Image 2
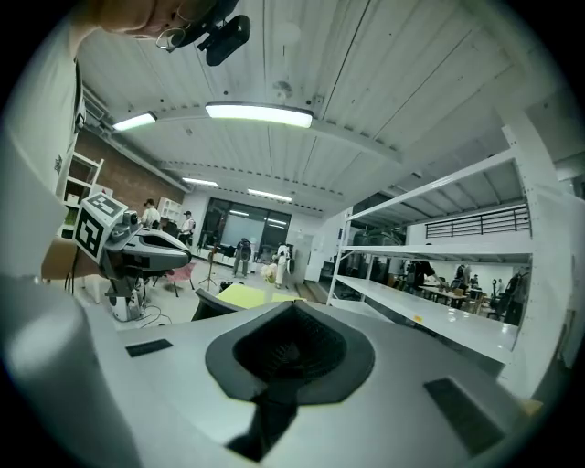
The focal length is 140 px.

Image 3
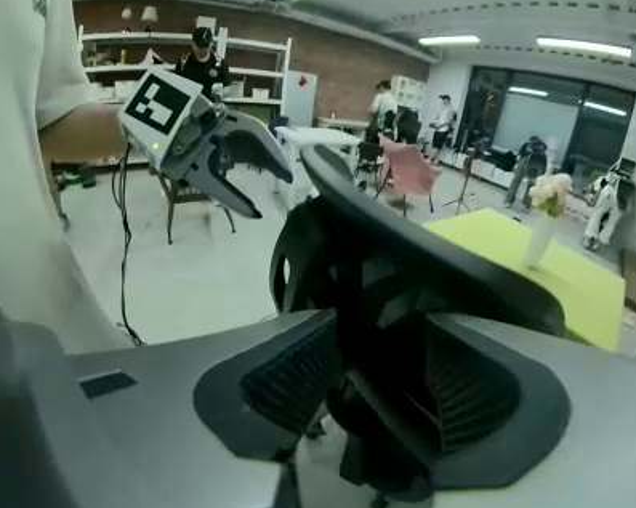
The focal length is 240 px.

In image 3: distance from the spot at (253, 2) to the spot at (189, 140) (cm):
454
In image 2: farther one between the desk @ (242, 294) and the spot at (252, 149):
spot at (252, 149)
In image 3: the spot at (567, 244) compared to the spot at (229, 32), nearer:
spot at (567, 244)
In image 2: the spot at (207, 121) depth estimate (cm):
165
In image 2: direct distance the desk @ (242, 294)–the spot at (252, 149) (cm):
251
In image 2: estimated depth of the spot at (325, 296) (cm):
353
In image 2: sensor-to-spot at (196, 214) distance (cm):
492
